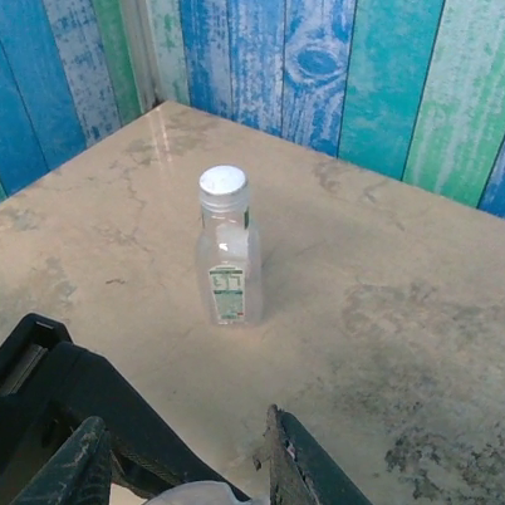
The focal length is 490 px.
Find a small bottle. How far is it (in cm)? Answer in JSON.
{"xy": [228, 248], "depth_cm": 42.1}
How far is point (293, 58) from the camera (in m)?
0.645
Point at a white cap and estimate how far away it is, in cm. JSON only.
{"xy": [222, 185], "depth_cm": 38.8}
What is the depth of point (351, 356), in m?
0.452
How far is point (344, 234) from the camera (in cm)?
56.1
